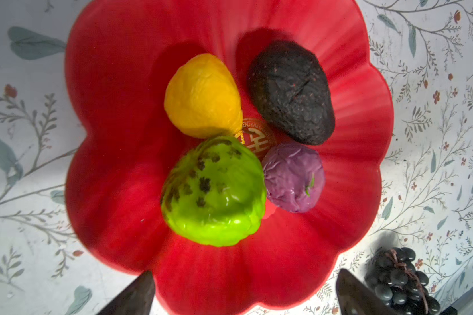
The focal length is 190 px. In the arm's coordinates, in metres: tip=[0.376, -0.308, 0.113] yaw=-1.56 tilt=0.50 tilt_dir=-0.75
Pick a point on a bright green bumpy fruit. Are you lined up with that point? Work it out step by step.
Bright green bumpy fruit: at (214, 192)
Where the gripper would land: (223, 247)
Error right in the image ~ -0.009 m
Error up in the image ~ 0.038 m
Image right, in the arm's axes = (cos(yaw), sin(yaw)) = (cos(-1.56), sin(-1.56)) = (0.011, -1.000)
Image up, in the arm's axes = (-sin(yaw), cos(yaw)) = (1.000, 0.011)
Move = error right * image right + error up * image up = -0.009 * (0.011, -1.000) + 0.038 * (1.000, 0.011) = (0.038, 0.009) m
New position = tip + move = (0.376, -0.308) + (0.038, 0.009) = (0.414, -0.299) m
Length of the move = sqrt(0.038**2 + 0.009**2) = 0.039 m
Lined up (within 0.02 m)? 0.039 >= 0.02, so no
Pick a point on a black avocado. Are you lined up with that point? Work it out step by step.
Black avocado: at (288, 88)
Where the gripper would land: (223, 247)
Error right in the image ~ 0.050 m
Error up in the image ~ 0.101 m
Image right, in the arm's axes = (cos(yaw), sin(yaw)) = (cos(-1.56), sin(-1.56)) = (0.011, -1.000)
Image up, in the arm's axes = (-sin(yaw), cos(yaw)) = (1.000, 0.011)
Move = error right * image right + error up * image up = 0.050 * (0.011, -1.000) + 0.101 * (1.000, 0.011) = (0.102, -0.049) m
New position = tip + move = (0.376, -0.308) + (0.102, -0.049) = (0.478, -0.357) m
Length of the move = sqrt(0.102**2 + (-0.049)**2) = 0.113 m
Lined up (within 0.02 m)? 0.113 >= 0.02, so no
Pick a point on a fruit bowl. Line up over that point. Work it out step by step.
Fruit bowl: at (133, 40)
Where the gripper would land: (223, 247)
Error right in the image ~ -0.049 m
Error up in the image ~ 0.120 m
Image right, in the arm's axes = (cos(yaw), sin(yaw)) = (cos(-1.56), sin(-1.56)) = (0.011, -1.000)
Image up, in the arm's axes = (-sin(yaw), cos(yaw)) = (1.000, 0.011)
Move = error right * image right + error up * image up = -0.049 * (0.011, -1.000) + 0.120 * (1.000, 0.011) = (0.119, 0.050) m
New position = tip + move = (0.376, -0.308) + (0.119, 0.050) = (0.495, -0.258) m
Length of the move = sqrt(0.119**2 + 0.050**2) = 0.129 m
Lined up before the move (within 0.02 m)? 0.129 >= 0.02, so no
